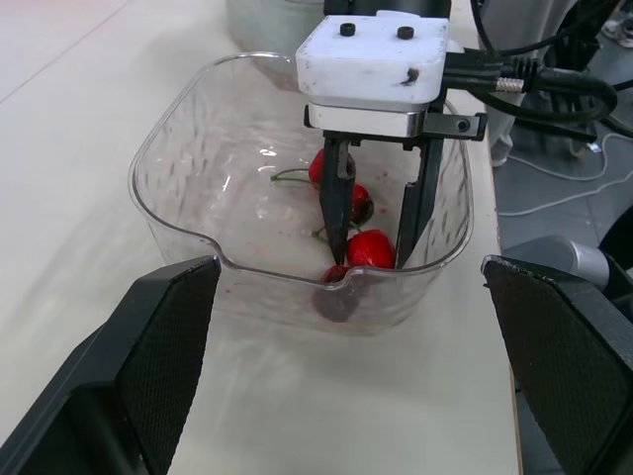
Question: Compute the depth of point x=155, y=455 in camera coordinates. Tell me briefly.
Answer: It's about 64 mm away.

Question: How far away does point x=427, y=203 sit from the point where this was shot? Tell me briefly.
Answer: About 191 mm.

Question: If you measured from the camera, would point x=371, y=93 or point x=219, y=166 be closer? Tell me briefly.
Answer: Point x=371, y=93 is the nearer one.

